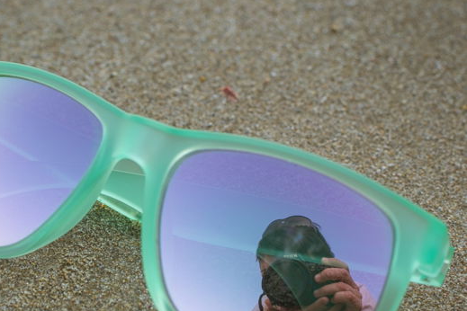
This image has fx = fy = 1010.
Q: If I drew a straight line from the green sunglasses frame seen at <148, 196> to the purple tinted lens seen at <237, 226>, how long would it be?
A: 1.1 in
